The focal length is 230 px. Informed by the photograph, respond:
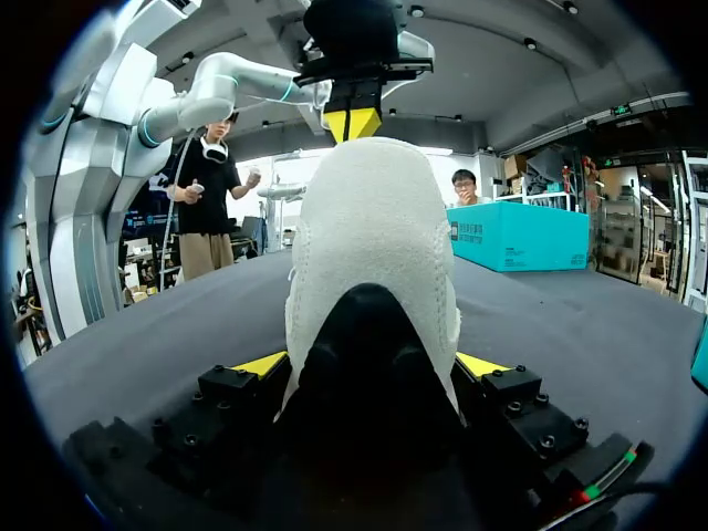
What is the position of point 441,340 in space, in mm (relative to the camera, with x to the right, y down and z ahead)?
(26, 25, 82)

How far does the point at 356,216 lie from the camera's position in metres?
0.081

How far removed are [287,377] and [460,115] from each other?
5.604m

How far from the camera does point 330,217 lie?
0.274 ft

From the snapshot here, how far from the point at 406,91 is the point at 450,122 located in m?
1.499

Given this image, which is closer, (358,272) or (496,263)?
(358,272)

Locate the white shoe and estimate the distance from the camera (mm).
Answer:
(371,221), 79 mm

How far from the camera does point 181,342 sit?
0.154 m

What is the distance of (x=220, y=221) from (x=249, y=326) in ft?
4.303

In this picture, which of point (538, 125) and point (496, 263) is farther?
point (538, 125)

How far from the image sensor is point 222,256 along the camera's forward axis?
123.3cm

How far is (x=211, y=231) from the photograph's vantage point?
44.41 inches

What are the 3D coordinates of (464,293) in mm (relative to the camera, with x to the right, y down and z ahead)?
(125, 29, 296)

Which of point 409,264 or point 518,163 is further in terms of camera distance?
point 518,163

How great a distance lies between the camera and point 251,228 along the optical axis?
2175 millimetres

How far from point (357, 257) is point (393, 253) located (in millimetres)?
12

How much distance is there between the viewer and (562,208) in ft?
7.883

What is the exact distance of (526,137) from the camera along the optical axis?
319.1 cm
